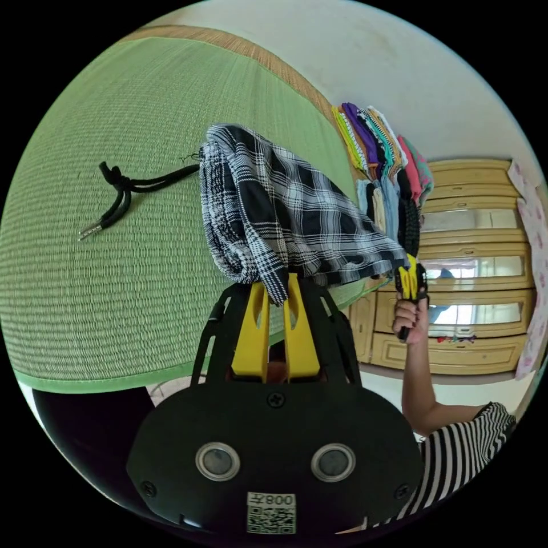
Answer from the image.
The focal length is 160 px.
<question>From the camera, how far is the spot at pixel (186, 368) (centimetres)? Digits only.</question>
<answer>11.3</answer>
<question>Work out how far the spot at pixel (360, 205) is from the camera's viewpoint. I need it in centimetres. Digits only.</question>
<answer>50.9</answer>
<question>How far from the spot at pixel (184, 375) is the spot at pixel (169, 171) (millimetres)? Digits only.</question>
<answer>178</answer>
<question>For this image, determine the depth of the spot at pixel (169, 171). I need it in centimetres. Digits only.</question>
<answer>10.5</answer>
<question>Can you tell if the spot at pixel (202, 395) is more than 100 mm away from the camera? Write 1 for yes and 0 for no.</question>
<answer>0</answer>
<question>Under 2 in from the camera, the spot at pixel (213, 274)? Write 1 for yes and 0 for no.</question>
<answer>0</answer>
